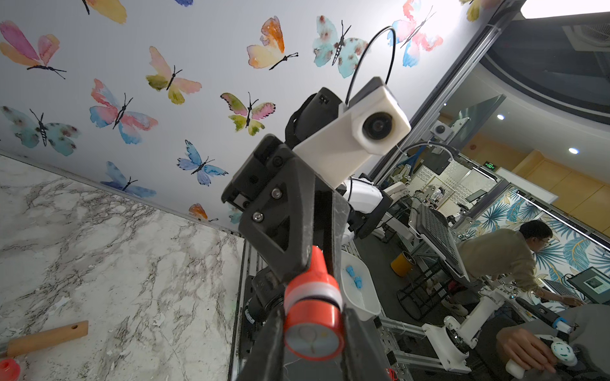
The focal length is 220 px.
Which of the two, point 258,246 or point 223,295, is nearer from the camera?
point 258,246

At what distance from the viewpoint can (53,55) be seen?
0.497 m

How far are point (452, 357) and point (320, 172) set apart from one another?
979 mm

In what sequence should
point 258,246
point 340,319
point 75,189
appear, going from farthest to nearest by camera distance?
point 75,189 > point 258,246 > point 340,319

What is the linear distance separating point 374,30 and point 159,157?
0.671 meters

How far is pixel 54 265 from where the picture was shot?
41.6 cm

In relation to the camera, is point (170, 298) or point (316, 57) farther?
point (316, 57)

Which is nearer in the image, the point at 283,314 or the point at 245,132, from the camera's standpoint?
the point at 283,314

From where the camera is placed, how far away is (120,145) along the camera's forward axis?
0.614 m

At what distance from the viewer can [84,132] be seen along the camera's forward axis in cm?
58.5

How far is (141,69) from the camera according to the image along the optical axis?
534 millimetres

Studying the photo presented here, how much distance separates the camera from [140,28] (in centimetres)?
49.4

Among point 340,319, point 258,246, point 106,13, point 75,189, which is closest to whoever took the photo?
point 340,319

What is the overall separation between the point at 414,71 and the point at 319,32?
0.282 m

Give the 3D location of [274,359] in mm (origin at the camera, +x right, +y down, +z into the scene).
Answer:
(-9, 49, 67)

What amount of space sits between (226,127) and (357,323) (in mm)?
640

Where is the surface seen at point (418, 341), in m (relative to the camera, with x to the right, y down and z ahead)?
(0.457, 0.570, 0.861)

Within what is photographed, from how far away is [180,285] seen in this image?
20.26 inches

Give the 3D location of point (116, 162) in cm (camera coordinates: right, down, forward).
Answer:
(-53.7, -7.5, 63.5)

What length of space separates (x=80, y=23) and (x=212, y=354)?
0.708m

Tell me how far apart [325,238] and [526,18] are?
2.565ft

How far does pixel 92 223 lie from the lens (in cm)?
51.2

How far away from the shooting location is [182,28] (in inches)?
19.82
